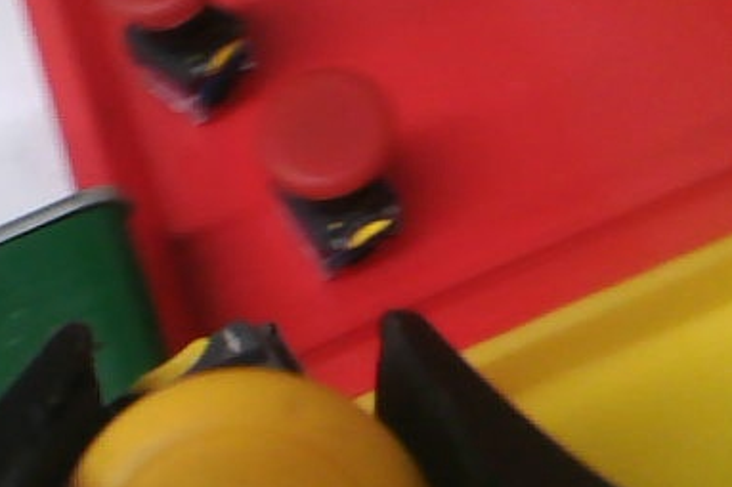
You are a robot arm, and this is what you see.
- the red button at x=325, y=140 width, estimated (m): 0.034
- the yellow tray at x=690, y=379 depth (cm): 28.7
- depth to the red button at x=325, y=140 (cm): 25.4
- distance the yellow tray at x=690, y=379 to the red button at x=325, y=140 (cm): 13.8
